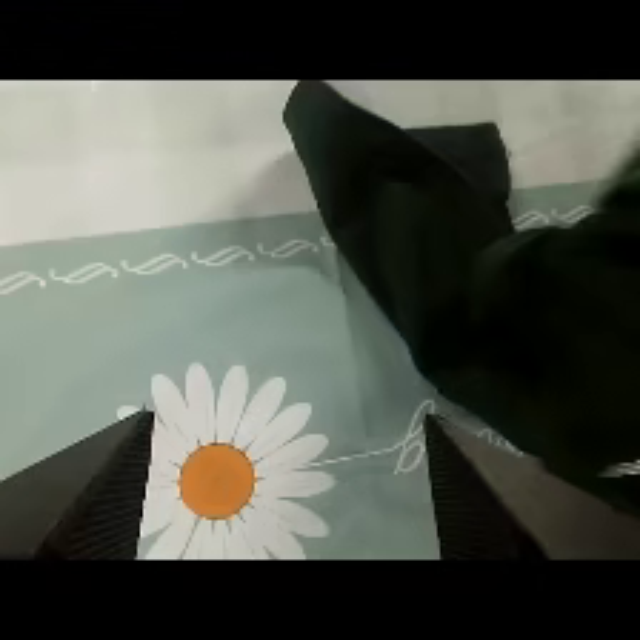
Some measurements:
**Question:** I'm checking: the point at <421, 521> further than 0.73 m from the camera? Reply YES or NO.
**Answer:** NO.

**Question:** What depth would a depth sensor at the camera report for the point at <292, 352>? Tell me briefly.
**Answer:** Approximately 0.356 m.

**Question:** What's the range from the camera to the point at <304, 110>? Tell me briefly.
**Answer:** Roughly 0.352 m.

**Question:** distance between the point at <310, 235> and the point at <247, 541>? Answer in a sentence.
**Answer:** The distance is about 0.160 m.

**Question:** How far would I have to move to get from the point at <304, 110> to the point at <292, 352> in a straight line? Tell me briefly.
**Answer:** Around 0.125 m, point to point.

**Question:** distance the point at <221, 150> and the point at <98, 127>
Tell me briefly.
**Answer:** Close to 0.062 m.

